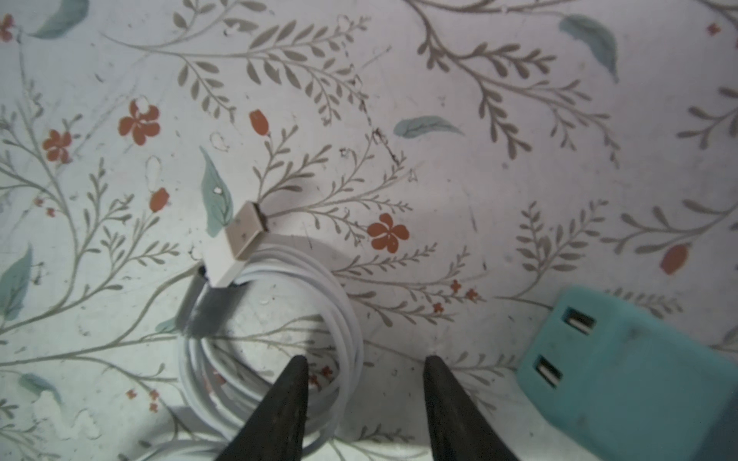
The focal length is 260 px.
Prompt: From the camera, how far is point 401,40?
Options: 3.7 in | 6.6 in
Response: 3.7 in

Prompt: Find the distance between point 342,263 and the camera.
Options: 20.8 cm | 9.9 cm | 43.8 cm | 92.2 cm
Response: 9.9 cm

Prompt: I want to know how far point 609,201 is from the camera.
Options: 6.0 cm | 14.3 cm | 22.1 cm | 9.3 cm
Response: 9.3 cm

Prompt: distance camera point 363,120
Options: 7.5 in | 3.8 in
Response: 3.8 in

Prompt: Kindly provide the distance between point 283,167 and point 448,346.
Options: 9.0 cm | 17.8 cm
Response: 9.0 cm

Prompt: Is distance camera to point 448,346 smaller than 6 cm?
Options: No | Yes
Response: No

